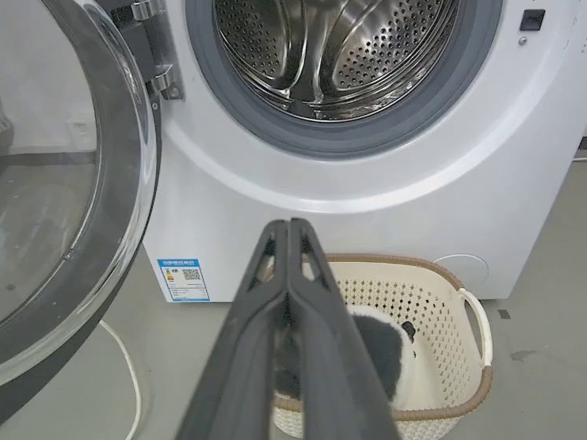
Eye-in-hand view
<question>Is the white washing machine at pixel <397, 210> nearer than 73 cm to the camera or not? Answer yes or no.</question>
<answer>yes</answer>
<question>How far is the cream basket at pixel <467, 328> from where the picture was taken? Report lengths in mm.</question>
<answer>Estimated at 501 mm.</answer>
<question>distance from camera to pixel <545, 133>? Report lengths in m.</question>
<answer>That's 0.453 m.</answer>
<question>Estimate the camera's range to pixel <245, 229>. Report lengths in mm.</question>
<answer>574 mm or so.</answer>
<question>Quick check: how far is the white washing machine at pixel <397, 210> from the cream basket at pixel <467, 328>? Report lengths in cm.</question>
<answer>Approximately 17.9 cm.</answer>
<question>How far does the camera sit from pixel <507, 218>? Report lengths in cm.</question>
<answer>Pixel <507, 218> sits about 54.1 cm away.</answer>
